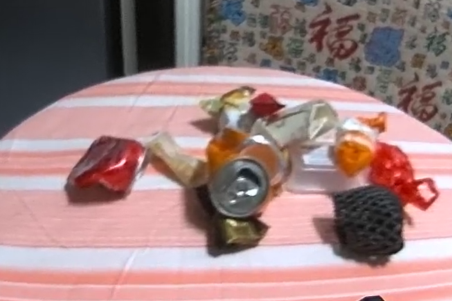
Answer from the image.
The red plastic scrap at (401,173) is the destination. Which way should the orange can at (241,183) be pushed: left or right?
[A] left [B] right
B
Horizontally in the photo, is the path from the crushed red can at (106,165) to the orange can at (241,183) to the right or to the left?
[A] left [B] right
B
Hey, can you tell me if the crushed red can at (106,165) is narrower than 0.08 meters?
[A] Yes [B] No
A
